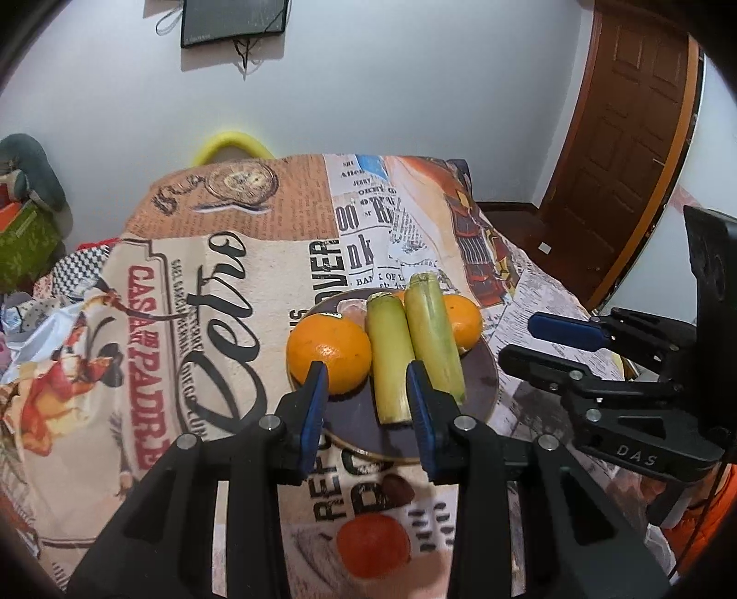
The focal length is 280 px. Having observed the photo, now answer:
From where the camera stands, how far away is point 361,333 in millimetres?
219

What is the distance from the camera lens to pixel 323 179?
0.472m

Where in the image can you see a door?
[622, 115]

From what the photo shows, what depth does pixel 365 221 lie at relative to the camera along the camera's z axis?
0.407 metres

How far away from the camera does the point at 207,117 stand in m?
0.829

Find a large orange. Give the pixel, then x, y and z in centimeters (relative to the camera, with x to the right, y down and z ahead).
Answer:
(330, 353), at (-2.8, 4.0, 19.7)

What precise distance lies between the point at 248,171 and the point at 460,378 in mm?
467

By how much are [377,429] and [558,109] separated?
225.0cm

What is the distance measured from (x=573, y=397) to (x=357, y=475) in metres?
0.161

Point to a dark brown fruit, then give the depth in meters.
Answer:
(399, 489), 0.170 meters

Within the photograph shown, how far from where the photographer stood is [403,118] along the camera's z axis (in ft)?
3.794

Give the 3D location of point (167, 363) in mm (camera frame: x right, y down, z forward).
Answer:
(-200, 66, 222)

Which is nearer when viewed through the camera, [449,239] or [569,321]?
[569,321]

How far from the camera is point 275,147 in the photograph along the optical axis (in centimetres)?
105.6

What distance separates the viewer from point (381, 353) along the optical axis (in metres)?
0.217

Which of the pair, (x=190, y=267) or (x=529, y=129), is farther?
(x=529, y=129)

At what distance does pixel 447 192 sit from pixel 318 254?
0.282 m

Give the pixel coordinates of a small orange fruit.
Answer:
(373, 546)

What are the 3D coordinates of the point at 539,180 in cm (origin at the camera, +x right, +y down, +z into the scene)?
(132.2, -90.5, 178.9)

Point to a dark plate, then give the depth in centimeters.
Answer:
(479,392), 23.3 centimeters

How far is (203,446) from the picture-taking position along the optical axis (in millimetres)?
65

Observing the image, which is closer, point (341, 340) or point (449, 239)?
point (341, 340)
